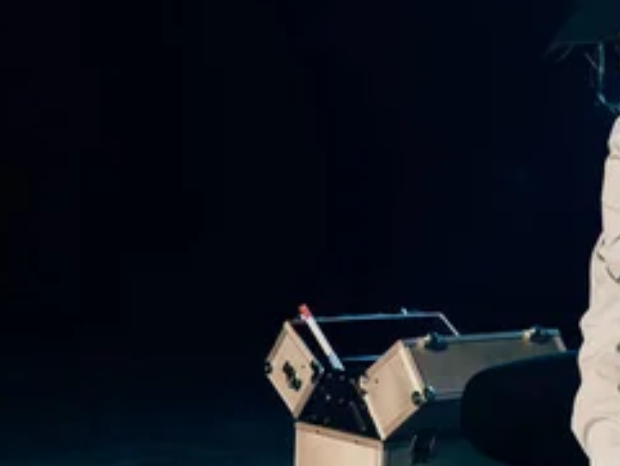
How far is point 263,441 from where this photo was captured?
13.9 ft

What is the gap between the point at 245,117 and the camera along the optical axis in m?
8.01

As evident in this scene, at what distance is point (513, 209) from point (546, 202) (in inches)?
8.2

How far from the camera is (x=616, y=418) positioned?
234 cm

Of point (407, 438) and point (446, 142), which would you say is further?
point (446, 142)

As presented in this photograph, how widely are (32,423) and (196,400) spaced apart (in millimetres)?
725

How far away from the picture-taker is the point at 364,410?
3161 millimetres

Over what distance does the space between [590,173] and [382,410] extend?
4451mm

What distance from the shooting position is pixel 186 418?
15.2 feet

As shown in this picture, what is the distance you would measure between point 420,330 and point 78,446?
1.17 m

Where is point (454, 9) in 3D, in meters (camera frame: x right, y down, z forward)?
(0.81, -1.26, 7.33)

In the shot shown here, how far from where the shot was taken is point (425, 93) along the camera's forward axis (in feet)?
24.6

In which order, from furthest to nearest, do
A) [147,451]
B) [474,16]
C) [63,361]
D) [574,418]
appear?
[474,16] > [63,361] > [147,451] > [574,418]

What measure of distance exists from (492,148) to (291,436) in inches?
137

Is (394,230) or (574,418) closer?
(574,418)

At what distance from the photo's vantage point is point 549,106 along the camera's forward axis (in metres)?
7.23

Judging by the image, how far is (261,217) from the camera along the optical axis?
8.13m

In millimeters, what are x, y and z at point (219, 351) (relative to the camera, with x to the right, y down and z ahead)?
(-426, 567, 6339)

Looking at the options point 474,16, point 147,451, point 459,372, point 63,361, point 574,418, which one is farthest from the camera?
point 474,16

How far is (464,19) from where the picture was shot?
24.0 feet

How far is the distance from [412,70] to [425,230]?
0.94 meters

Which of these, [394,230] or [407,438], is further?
[394,230]

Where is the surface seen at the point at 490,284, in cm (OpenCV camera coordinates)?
(106, 30, 766)
